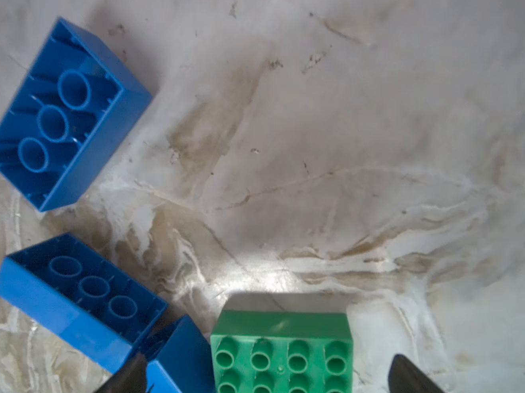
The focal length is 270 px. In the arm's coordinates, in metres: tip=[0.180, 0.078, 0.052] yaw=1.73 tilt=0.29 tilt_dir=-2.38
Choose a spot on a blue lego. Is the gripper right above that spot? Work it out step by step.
Blue lego: pixel (76, 107)
Spot straight below the gripper: (276, 320)
Error right in the image ~ -0.075 m
Error up in the image ~ 0.086 m
Image right, in the arm's axes = (cos(yaw), sin(yaw)) = (cos(1.73), sin(1.73)) = (-0.159, 0.987)
Image up, in the arm's axes = (-sin(yaw), cos(yaw)) = (-0.987, -0.159)
Move = error right * image right + error up * image up = -0.075 * (-0.159, 0.987) + 0.086 * (-0.987, -0.159) = (-0.073, -0.088) m
New position = tip + move = (0.180, 0.078) + (-0.073, -0.088) = (0.107, -0.010) m
Length of the move = sqrt((-0.073)**2 + (-0.088)**2) = 0.114 m
Lined up (within 0.02 m)? 0.114 >= 0.02, so no
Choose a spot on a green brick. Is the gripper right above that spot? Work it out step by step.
Green brick: pixel (283, 355)
Spot straight below the gripper: (276, 320)
Error right in the image ~ 0.004 m
Error up in the image ~ -0.013 m
Image right, in the arm's axes = (cos(yaw), sin(yaw)) = (cos(1.73), sin(1.73)) = (-0.159, 0.987)
Image up, in the arm's axes = (-sin(yaw), cos(yaw)) = (-0.987, -0.159)
Move = error right * image right + error up * image up = 0.004 * (-0.159, 0.987) + (-0.013) * (-0.987, -0.159) = (0.012, 0.006) m
New position = tip + move = (0.180, 0.078) + (0.012, 0.006) = (0.192, 0.084) m
Length of the move = sqrt(0.012**2 + 0.006**2) = 0.013 m
Lined up (within 0.02 m)? 0.013 < 0.02, so yes
